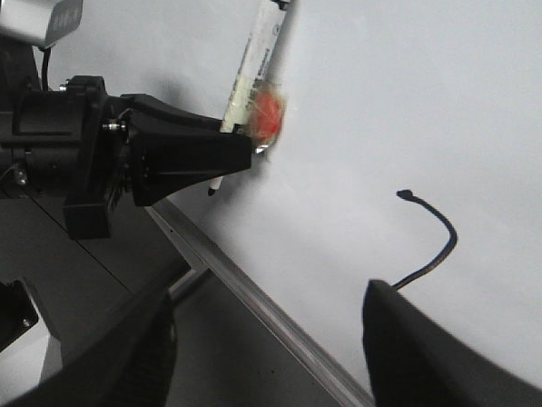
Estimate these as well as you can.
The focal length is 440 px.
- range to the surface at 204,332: 1282 mm
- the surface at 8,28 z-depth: 216 mm
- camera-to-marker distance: 252 mm
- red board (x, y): no red board in view
